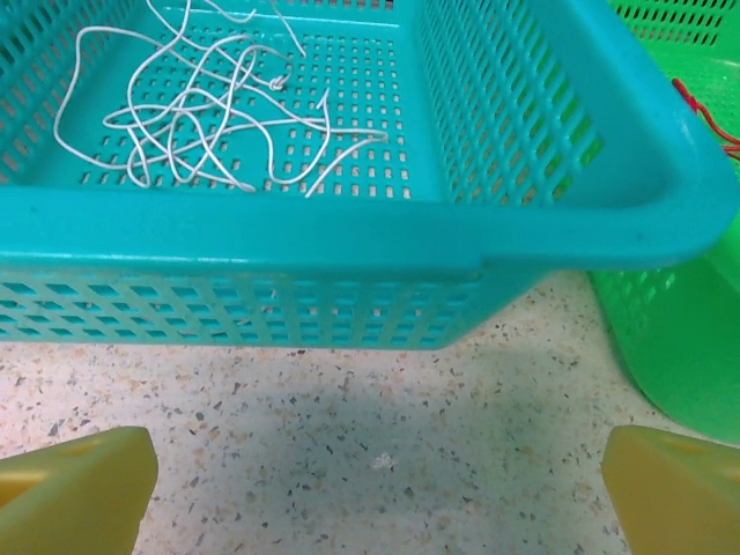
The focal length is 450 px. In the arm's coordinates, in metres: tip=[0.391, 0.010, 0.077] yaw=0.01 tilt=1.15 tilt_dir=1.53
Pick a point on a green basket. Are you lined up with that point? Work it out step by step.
Green basket: pixel (681, 346)
Going straight down, the gripper lands at: (357, 521)
Error right in the image ≈ 0.101 m
Error up in the image ≈ 0.044 m
Image right, in the arm's axes = (cos(yaw), sin(yaw)) = (cos(0.01), sin(0.01)) = (1.000, 0.010)
Image up, in the arm's axes = (-sin(yaw), cos(yaw)) = (-0.010, 1.000)
Move = error right × image right + error up × image up = 0.101 × (1.000, 0.010) + 0.044 × (-0.010, 1.000) = (0.101, 0.045) m
Goal = tip + move = (0.391, 0.010) + (0.101, 0.045) = (0.492, 0.055) m
Distance to move = √(0.101² + 0.045²) = 0.111 m
Lined up (within 0.02 m)? 0.111 ≥ 0.02, so no
